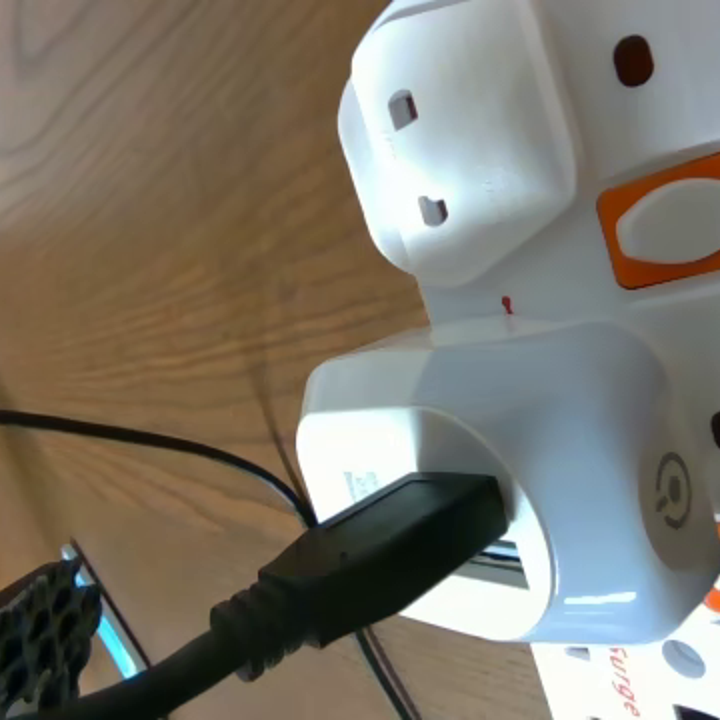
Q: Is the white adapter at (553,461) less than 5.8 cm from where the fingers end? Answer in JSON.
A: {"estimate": true}
